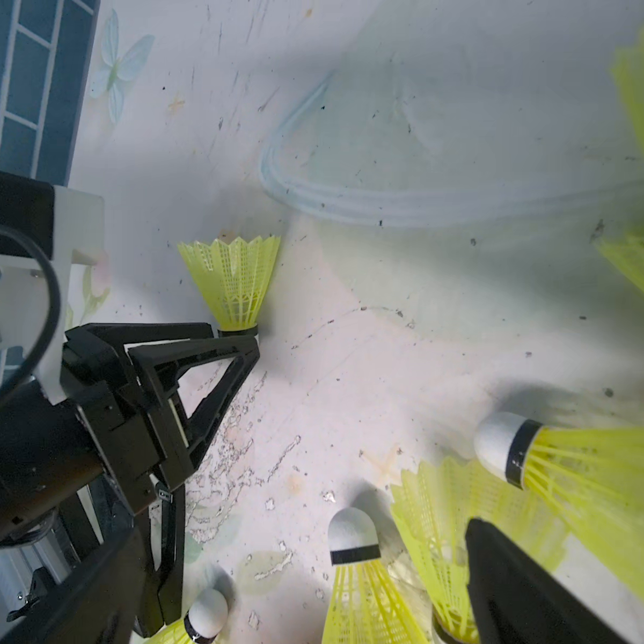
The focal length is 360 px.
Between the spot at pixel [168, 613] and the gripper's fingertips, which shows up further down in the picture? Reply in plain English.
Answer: In the picture, the spot at pixel [168, 613] appears further down.
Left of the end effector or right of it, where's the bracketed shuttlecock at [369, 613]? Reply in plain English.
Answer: To line up with the bracketed shuttlecock at [369, 613], the gripper must shift right.
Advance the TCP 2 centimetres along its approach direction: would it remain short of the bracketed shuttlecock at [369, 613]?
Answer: yep
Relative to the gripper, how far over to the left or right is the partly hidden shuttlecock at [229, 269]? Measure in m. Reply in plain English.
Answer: To line the gripper up with the partly hidden shuttlecock at [229, 269], it needs to move 0.043 metres left.
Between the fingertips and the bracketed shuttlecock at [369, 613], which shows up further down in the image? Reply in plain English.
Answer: The bracketed shuttlecock at [369, 613] is further down in the image.
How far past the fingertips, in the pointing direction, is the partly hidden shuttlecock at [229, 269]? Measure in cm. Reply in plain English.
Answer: Measured along the approach axis, the fingertips are short of the partly hidden shuttlecock at [229, 269] by 17.0 centimetres.
